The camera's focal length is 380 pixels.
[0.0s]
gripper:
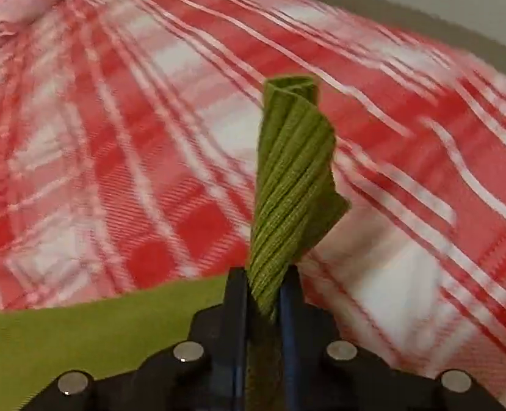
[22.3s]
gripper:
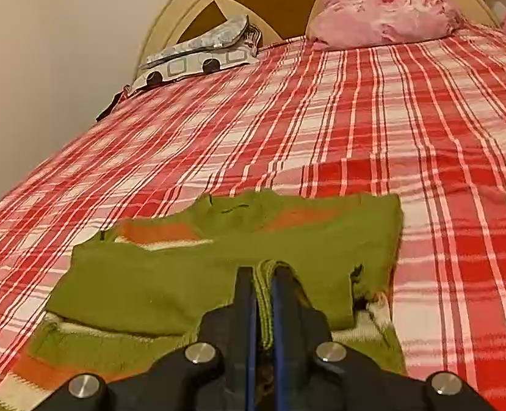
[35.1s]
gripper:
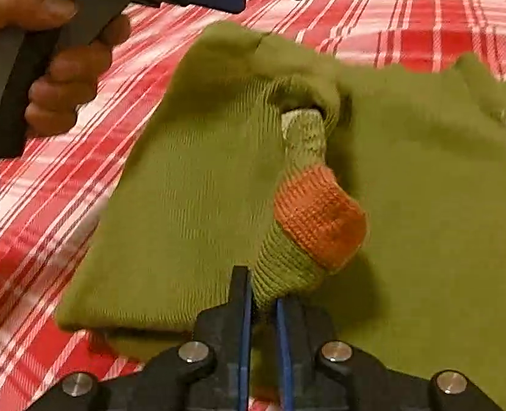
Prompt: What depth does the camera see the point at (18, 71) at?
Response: 138 mm.

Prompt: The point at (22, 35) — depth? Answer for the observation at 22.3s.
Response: The point at (22, 35) sits about 1761 mm away.

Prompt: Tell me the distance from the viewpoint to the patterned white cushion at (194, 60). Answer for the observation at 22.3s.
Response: The camera is 1547 mm from the patterned white cushion at (194, 60).

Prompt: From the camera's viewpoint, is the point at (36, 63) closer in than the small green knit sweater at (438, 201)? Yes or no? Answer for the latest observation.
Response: yes

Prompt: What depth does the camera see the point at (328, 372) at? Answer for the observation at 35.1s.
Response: Depth: 73 mm.

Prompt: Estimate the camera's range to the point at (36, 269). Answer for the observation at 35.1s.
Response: About 255 mm.

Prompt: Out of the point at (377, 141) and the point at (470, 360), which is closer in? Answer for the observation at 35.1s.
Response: The point at (470, 360) is in front.

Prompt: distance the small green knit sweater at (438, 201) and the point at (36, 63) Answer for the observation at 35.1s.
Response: roughly 202 mm

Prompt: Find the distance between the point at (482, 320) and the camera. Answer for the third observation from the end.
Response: About 142 mm from the camera.

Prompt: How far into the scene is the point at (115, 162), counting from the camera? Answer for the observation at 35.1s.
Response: Roughly 335 mm.

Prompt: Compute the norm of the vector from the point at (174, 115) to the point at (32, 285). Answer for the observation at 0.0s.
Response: Looks like 180 mm.

